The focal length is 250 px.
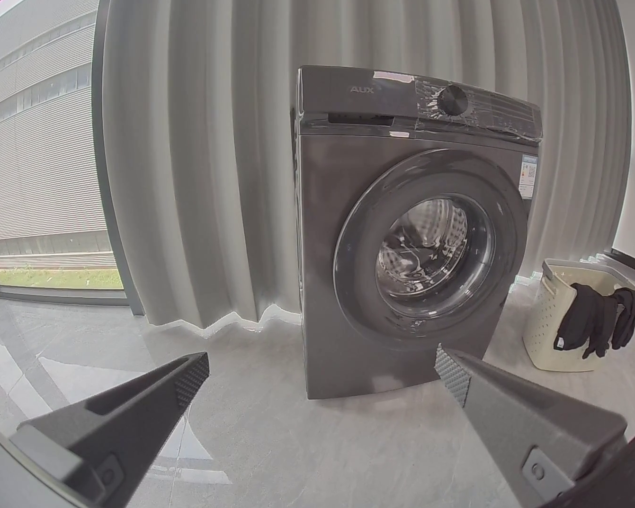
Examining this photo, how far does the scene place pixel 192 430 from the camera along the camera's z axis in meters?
0.567

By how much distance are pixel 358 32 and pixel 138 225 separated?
105.6cm

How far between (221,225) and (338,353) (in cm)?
59.2

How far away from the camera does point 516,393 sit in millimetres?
56

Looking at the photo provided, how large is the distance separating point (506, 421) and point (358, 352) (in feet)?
1.921

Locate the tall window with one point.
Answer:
(31, 150)

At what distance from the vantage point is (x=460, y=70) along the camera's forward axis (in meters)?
0.706

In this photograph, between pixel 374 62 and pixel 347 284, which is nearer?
pixel 347 284

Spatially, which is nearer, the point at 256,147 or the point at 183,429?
the point at 183,429

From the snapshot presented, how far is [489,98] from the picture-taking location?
0.390 metres

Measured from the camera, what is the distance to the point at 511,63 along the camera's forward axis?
727 millimetres

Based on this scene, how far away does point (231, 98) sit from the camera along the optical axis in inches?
25.51

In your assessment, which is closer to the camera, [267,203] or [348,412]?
[348,412]

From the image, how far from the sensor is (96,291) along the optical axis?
1.081 m

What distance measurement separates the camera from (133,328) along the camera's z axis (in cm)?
93.5

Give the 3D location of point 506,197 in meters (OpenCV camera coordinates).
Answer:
(0.411, -0.114, 0.442)

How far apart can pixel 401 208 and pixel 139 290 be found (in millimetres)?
990

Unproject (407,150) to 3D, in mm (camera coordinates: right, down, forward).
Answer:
(168, -190, 418)
